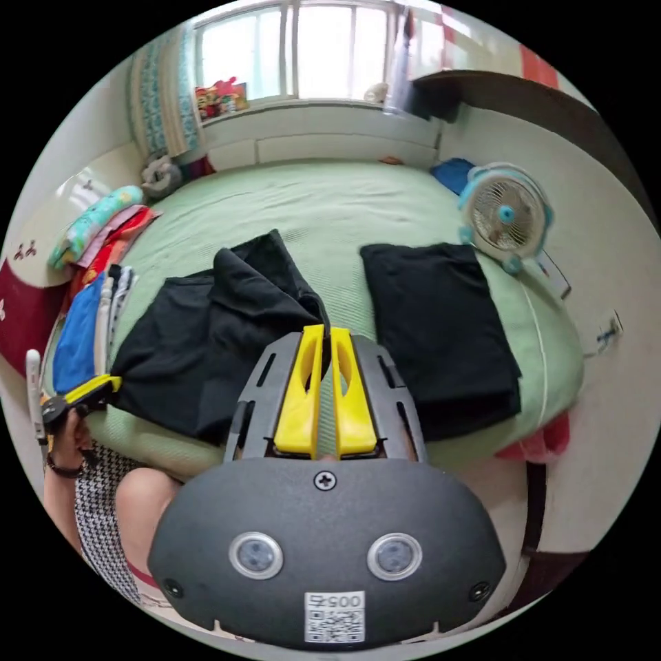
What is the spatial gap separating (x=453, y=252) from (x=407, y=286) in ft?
0.53

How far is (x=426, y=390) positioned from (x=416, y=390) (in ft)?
0.04

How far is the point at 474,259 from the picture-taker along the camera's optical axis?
1.016 ft

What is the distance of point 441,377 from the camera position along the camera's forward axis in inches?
8.55

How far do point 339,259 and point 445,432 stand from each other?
1.183ft

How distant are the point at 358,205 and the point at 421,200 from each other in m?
0.30

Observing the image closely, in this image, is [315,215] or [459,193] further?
[459,193]

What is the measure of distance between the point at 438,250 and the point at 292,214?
0.42m

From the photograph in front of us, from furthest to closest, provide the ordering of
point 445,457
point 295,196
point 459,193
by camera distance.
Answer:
point 459,193, point 295,196, point 445,457

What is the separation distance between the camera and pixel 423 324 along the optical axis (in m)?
0.25

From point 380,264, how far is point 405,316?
4.10 inches

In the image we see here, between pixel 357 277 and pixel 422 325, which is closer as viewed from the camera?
pixel 422 325

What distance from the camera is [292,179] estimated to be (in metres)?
0.72

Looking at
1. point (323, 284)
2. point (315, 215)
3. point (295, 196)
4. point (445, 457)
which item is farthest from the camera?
point (295, 196)

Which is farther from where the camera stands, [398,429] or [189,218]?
[189,218]

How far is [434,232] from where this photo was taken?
471mm

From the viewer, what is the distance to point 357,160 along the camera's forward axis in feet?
3.11

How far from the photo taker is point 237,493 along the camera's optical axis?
0.128 feet

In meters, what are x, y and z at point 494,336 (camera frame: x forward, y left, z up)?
(0.260, -0.273, -0.003)

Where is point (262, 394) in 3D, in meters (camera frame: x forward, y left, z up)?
(0.074, 0.029, -0.025)

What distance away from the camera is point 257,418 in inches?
2.57

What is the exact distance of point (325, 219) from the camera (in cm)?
47.9

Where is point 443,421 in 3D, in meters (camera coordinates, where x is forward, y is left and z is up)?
(0.205, -0.139, -0.109)
